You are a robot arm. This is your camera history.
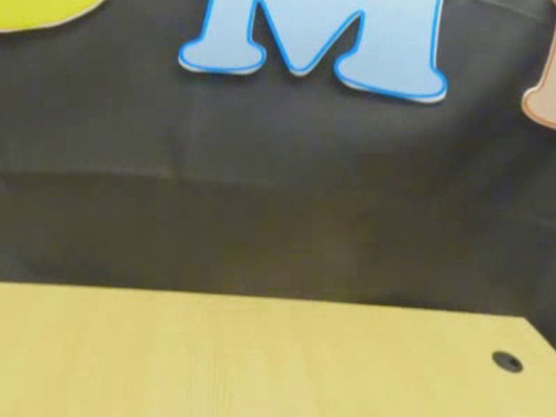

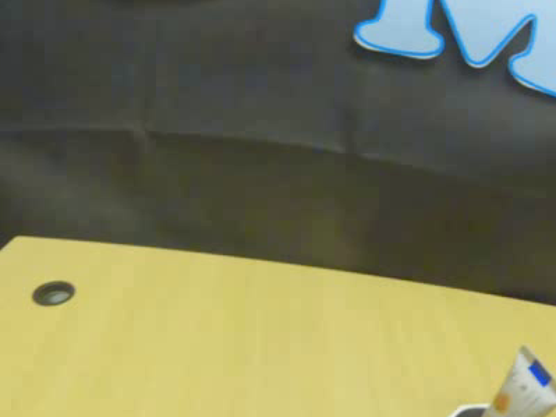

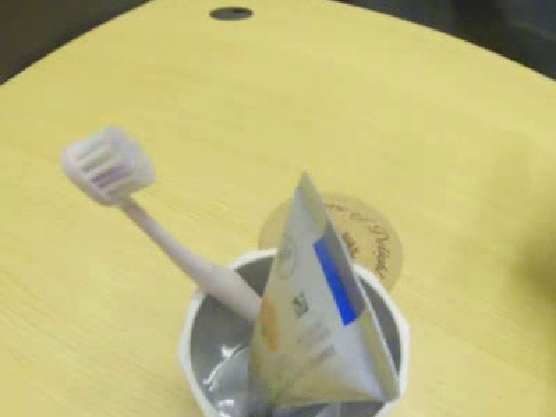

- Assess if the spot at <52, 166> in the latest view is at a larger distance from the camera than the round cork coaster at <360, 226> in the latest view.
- Yes
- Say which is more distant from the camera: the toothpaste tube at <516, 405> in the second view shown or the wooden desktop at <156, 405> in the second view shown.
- The wooden desktop
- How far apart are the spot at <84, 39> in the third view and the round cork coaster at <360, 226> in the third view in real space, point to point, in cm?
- About 43.0 cm
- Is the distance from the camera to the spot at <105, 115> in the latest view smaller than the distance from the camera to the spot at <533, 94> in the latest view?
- Yes
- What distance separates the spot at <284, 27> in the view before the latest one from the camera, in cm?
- About 63.0 cm
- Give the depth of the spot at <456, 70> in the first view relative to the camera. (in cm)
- About 59.8 cm
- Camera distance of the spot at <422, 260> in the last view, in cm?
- About 25.5 cm
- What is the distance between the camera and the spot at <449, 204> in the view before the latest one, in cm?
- About 67.6 cm
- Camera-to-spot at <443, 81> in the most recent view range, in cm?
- About 41.0 cm
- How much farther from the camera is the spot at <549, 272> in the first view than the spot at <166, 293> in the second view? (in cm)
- 14.9 cm
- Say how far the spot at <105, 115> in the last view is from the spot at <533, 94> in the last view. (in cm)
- About 43.0 cm
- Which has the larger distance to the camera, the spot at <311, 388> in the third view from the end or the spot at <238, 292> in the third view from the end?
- The spot at <238, 292> in the third view from the end
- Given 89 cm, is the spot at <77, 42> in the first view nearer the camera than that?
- Yes
